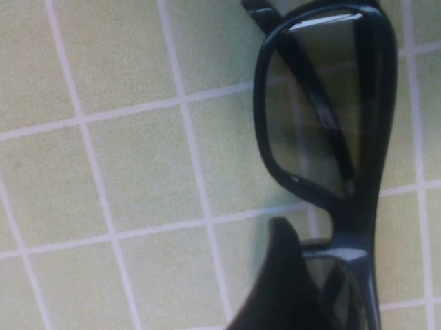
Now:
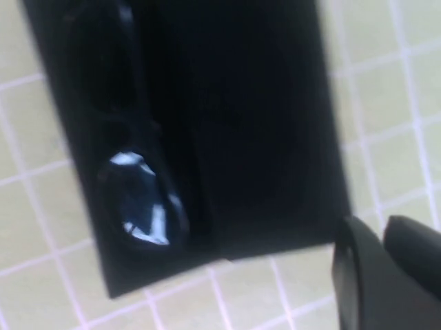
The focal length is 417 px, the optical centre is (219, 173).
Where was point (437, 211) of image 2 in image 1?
out of view
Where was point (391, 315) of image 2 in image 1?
on the gripper
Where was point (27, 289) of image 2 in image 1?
out of view
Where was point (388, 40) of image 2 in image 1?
out of view
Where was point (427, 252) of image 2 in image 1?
on the gripper
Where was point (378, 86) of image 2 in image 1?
out of view
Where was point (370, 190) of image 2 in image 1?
out of view
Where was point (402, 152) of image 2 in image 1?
out of view
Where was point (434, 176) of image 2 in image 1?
out of view
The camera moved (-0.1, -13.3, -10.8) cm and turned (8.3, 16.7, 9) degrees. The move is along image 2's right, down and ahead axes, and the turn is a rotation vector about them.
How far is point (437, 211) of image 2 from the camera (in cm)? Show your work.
In image 1: out of view, so can't triangulate
Estimated depth ≈ 32.5 cm
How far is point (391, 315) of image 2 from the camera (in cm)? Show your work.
In image 1: it moves with the camera, so can't triangulate
Estimated depth ≈ 6.2 cm
